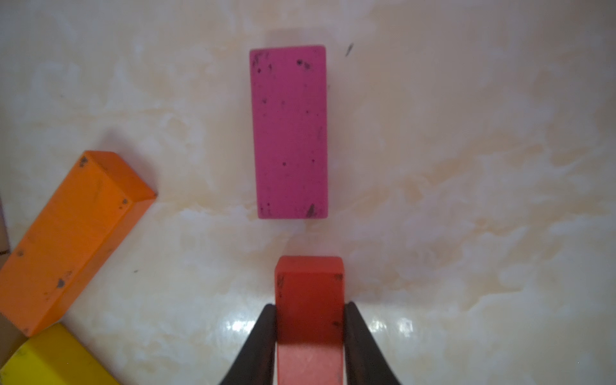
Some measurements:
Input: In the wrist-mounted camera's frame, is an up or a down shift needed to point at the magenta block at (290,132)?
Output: Up.
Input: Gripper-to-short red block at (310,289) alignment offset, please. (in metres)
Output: Right 0.001m, up 0.017m.
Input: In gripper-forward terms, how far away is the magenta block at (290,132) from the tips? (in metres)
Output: 0.022m.
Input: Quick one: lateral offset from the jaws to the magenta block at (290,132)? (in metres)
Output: Left 0.007m.
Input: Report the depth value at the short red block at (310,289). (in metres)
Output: 0.087m.
